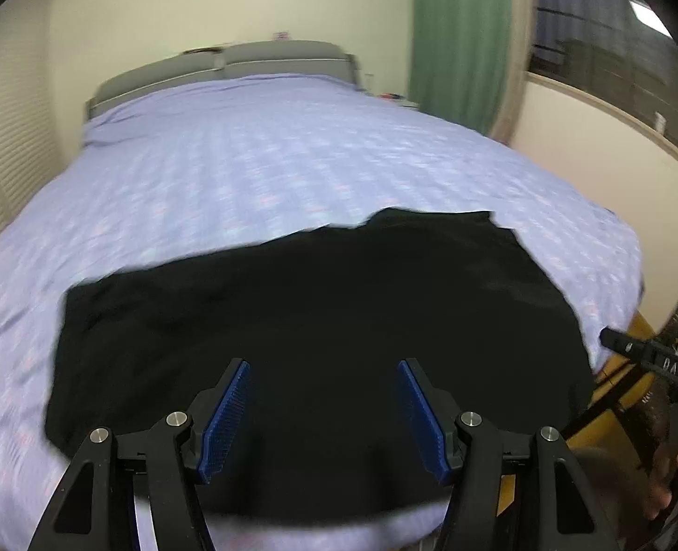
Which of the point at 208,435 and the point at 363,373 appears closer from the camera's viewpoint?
the point at 208,435

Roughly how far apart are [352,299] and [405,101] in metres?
2.425

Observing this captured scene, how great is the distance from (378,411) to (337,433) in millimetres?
31

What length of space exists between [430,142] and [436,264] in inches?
20.12

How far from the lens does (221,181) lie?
15.77 inches

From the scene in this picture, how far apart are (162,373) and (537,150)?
1932mm

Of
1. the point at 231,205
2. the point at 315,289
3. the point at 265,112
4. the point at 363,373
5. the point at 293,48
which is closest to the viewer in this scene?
the point at 363,373

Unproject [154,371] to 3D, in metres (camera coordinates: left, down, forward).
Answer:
(0.132, 0.068, 0.167)

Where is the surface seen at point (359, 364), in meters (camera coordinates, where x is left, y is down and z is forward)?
(-0.015, 0.063, 0.198)

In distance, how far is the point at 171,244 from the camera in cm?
28.8

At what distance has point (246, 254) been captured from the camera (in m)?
0.262

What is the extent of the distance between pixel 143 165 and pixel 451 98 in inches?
77.78

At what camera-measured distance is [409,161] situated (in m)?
0.508

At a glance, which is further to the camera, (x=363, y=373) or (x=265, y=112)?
(x=265, y=112)

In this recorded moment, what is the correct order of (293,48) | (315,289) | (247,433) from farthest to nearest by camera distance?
(293,48) → (315,289) → (247,433)

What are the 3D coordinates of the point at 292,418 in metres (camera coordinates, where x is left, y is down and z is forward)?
(0.028, 0.087, 0.159)

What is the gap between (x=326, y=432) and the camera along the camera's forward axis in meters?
0.154

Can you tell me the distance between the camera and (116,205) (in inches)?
14.31

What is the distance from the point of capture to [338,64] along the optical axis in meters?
1.606

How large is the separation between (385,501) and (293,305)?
0.523ft

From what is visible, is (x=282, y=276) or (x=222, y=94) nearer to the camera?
(x=282, y=276)

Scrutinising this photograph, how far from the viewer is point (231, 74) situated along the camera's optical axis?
4.460ft

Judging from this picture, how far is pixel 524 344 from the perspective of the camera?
227 millimetres
